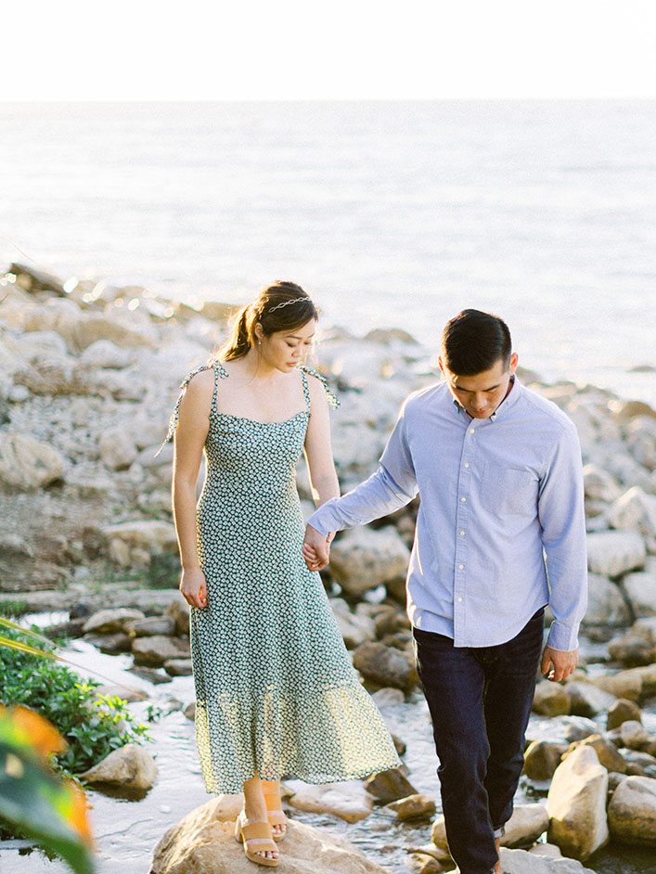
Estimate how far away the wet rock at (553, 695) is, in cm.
602.7
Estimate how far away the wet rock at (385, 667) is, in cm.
636.3
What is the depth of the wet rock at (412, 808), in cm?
489.8
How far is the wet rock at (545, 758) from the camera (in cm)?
530.5
